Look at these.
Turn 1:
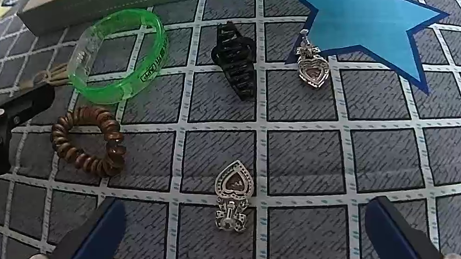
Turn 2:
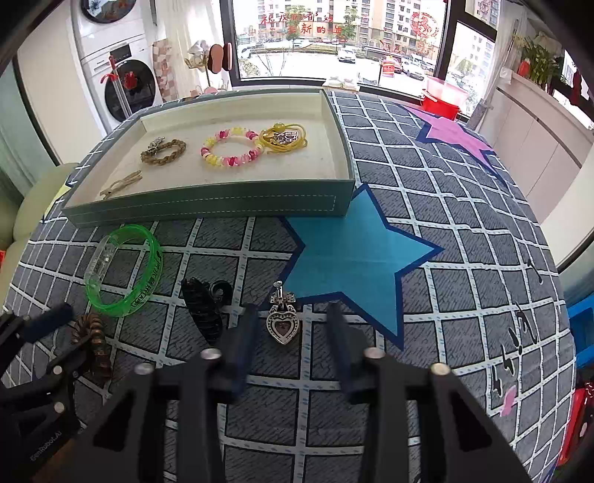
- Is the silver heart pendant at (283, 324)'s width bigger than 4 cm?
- no
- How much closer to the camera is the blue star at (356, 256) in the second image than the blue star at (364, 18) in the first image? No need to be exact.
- 3 cm
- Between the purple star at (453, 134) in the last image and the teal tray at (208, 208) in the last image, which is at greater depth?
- the purple star
